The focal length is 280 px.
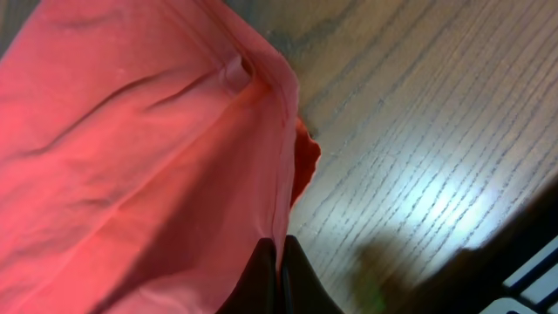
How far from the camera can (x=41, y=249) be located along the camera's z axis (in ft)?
0.822

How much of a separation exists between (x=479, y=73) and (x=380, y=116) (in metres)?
0.060

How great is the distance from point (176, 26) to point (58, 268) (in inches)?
9.51

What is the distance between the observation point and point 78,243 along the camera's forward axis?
24.4cm

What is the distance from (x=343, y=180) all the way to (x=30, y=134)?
0.796 ft

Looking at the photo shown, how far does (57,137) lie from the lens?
0.217 meters

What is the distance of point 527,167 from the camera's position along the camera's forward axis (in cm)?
17.5

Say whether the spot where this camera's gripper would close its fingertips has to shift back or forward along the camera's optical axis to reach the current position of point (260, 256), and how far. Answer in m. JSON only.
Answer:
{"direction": "back", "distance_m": 0.018}

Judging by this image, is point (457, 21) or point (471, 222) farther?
point (471, 222)

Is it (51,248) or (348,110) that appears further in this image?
(51,248)

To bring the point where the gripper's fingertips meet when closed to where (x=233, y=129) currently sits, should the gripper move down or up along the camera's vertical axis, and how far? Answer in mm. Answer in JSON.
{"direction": "up", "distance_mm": 53}

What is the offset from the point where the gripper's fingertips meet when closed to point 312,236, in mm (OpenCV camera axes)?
(27, 26, 119)

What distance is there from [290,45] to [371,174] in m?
0.101

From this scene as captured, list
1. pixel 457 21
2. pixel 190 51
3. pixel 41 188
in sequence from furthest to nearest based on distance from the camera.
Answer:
pixel 41 188, pixel 190 51, pixel 457 21

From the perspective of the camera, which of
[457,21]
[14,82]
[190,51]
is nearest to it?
[457,21]

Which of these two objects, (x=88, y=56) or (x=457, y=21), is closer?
(x=457, y=21)

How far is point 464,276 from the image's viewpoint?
0.202 metres

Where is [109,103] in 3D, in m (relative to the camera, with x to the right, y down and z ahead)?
(-0.121, -0.038, 0.204)

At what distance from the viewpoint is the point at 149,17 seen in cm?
18.6

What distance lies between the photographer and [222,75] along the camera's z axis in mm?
187

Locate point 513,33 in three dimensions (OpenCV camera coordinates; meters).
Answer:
(0.133, -0.069, 0.157)

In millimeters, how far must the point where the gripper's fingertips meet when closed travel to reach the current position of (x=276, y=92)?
117

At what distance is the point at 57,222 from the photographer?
240mm

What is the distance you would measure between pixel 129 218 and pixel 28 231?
0.100 meters

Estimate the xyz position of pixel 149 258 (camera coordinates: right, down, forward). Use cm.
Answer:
(-10.7, 8.7, 23.7)

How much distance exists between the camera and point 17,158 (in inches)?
8.91

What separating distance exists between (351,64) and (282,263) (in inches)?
5.50
